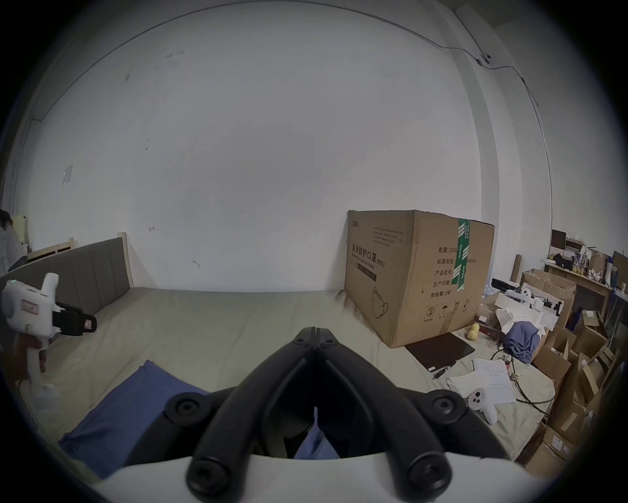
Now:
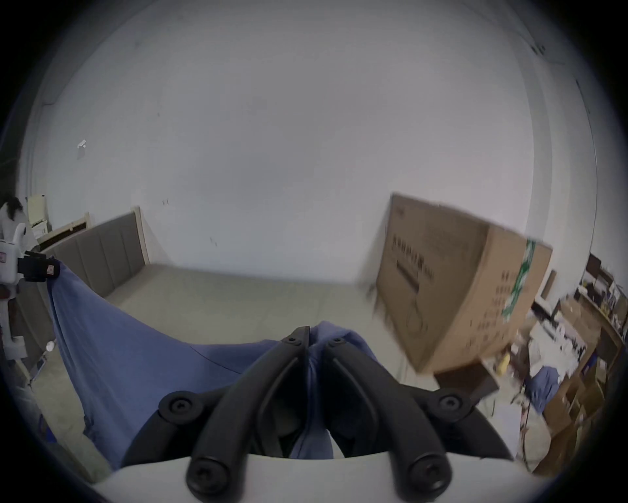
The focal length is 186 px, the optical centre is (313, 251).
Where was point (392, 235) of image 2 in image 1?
[351, 244]
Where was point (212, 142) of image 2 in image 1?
[195, 174]
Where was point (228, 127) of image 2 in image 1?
[208, 161]
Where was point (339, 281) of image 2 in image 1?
[311, 290]
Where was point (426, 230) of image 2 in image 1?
[374, 231]
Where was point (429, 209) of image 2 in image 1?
[374, 214]
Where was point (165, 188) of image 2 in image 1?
[150, 215]
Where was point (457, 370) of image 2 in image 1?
[427, 342]
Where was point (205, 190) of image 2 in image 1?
[188, 216]
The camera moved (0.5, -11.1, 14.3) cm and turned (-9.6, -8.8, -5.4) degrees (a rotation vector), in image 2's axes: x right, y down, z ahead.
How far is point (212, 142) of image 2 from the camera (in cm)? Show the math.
Match in image 1: (195, 174)
Lens distortion: too large to triangulate
Depth: about 75.3 cm
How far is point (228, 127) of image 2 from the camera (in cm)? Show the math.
Match in image 1: (208, 161)
Lens distortion: too large to triangulate
Depth: about 72.8 cm
